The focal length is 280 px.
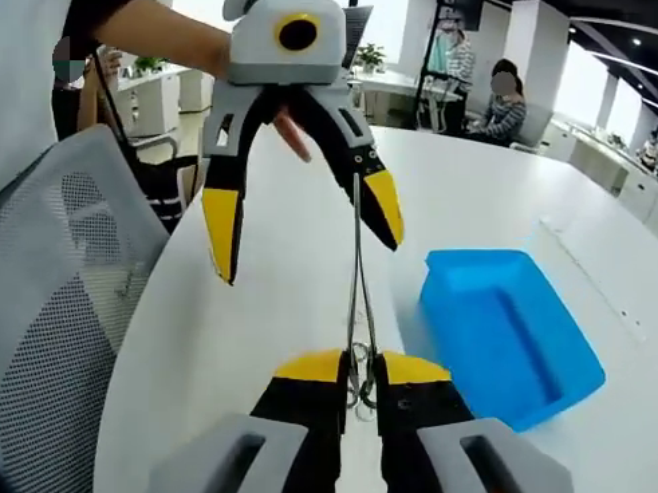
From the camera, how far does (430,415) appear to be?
6.3cm

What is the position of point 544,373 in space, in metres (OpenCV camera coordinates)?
(0.190, 0.123, 0.184)

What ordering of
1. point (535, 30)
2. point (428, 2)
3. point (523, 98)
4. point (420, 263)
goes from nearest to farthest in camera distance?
point (420, 263) → point (523, 98) → point (535, 30) → point (428, 2)

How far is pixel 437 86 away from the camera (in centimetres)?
185.1

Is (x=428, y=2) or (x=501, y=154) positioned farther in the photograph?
(x=428, y=2)

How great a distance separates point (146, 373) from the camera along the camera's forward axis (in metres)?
0.18

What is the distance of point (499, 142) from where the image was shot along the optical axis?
5.504 ft

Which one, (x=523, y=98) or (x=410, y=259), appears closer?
(x=410, y=259)

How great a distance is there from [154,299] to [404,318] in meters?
0.24

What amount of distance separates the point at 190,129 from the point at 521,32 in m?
4.80

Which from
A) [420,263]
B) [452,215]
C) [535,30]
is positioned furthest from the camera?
[535,30]

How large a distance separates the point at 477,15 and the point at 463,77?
49.7 cm

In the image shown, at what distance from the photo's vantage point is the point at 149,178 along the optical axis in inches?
28.12

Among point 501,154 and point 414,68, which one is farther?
point 414,68

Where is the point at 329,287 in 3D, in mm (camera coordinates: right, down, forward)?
(0, 39, 271)

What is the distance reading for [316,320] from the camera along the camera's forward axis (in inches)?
9.43

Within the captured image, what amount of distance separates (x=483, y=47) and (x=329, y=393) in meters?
5.00

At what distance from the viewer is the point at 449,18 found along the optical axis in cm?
131.4

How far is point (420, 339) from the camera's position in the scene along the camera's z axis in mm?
227

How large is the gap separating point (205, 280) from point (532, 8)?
482.0 centimetres

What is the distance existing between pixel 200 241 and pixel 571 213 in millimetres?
686

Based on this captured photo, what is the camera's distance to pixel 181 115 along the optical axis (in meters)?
3.44

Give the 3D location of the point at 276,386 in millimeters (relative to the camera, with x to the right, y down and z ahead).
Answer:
(-17, 43, 79)
